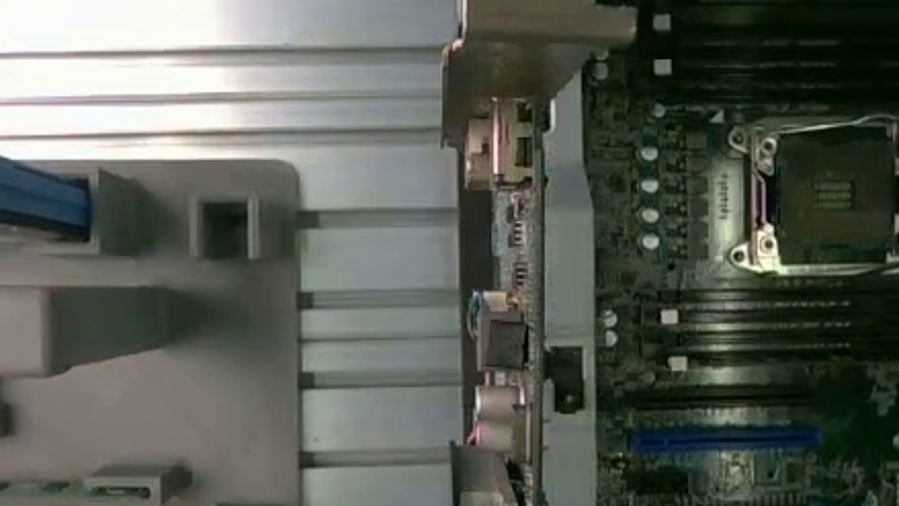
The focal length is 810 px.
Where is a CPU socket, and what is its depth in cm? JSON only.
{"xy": [830, 183], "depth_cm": 38.5}
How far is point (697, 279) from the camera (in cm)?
38.6
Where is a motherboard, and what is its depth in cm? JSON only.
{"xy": [857, 414], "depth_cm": 39.3}
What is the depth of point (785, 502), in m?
0.395
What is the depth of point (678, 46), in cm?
37.7
